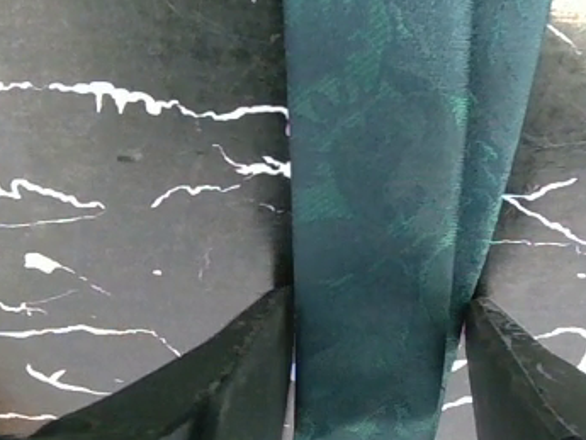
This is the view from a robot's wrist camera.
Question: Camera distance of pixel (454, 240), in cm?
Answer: I'd say 12.7 centimeters.

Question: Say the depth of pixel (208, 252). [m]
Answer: 0.147 meters from the camera.

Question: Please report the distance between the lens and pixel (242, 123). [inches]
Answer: Somewhere near 5.0 inches.

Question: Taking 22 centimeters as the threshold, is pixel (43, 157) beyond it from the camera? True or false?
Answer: false

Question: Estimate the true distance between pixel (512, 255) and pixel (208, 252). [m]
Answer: ~0.065 meters

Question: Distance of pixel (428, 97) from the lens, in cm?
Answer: The camera is 11.2 centimeters from pixel (428, 97).

